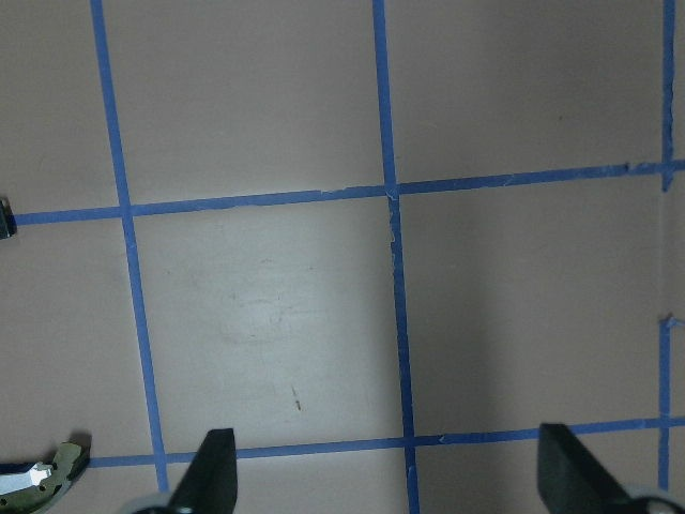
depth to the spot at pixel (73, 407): 47.6 centimetres
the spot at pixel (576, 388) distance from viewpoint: 46.7 centimetres
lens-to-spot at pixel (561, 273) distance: 45.1 centimetres
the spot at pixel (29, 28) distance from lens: 42.8 centimetres
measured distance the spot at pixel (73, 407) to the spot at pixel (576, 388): 48.0 centimetres
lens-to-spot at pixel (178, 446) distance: 48.1 centimetres
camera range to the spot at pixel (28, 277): 45.9 centimetres
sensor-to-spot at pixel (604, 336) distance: 45.9 centimetres
